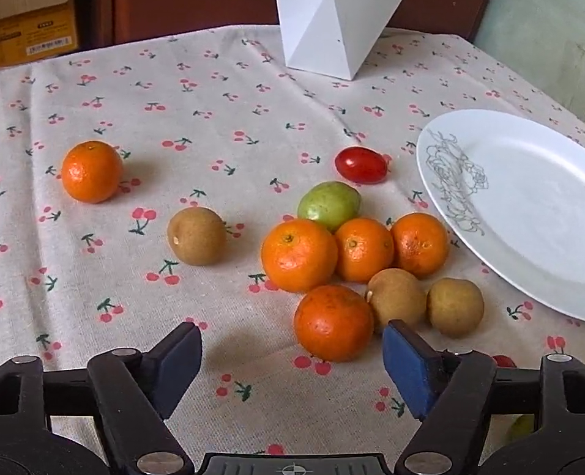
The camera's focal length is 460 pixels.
The segment joining the green fruit seen at column 330, row 205 and the red tomato seen at column 360, row 164 has a length of 5.3 centimeters.
When the green fruit seen at column 330, row 205 and the spot at pixel column 347, row 180 are compared by camera distance, the farther is the spot at pixel column 347, row 180.
Along the camera's viewing axis, the red tomato seen at column 360, row 164 is 25.7 centimeters out.
The estimated depth of the empty white plate seen at column 546, row 220 from the camera is 26.6 centimeters.
By my estimate, the plant seen at column 333, row 22 is 31.5 centimeters from the camera.
The distance between the camera and the spot at pixel column 583, row 421 comes out to 6.4 centimeters.
